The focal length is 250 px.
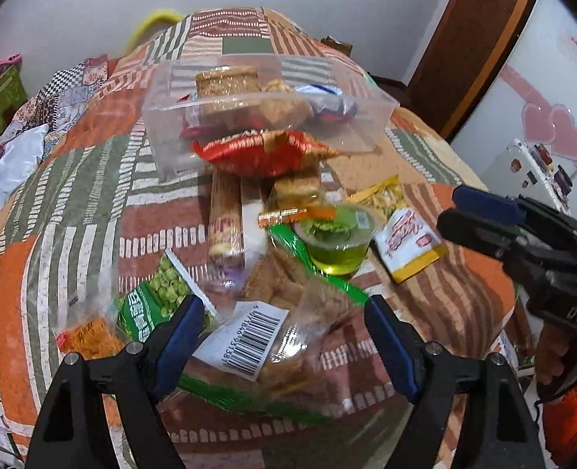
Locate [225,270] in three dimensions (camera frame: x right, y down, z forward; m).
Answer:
(-0.040, 0.023, 0.150)

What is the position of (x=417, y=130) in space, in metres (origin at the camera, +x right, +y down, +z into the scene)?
(0.232, -0.186, 0.369)

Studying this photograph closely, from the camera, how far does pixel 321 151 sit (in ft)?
0.517

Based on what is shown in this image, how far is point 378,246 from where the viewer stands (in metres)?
0.183

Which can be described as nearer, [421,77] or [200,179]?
[200,179]

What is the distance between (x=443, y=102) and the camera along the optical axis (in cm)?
157.0

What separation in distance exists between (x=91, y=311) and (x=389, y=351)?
19.1 centimetres

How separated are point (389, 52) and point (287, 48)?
6.197 feet

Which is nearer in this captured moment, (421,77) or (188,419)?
(188,419)

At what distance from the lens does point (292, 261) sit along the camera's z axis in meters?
0.144

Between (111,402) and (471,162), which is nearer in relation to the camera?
(111,402)

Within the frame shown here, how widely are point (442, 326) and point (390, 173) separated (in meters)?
0.185

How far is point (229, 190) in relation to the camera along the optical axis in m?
0.180

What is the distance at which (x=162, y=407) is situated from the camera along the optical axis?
10.9cm

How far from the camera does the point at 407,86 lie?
6.249ft

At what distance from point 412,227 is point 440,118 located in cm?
216.7

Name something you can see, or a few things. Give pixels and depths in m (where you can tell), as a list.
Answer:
- green pea bag [156, 299]: 0.134 m
- barcode label [269, 336]
- wooden door [468, 47]
- red chip bag [269, 156]: 0.151 m
- yellow-white snack bag [408, 240]: 0.185 m
- clear plastic bin [165, 136]

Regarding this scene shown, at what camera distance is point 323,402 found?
0.113 metres
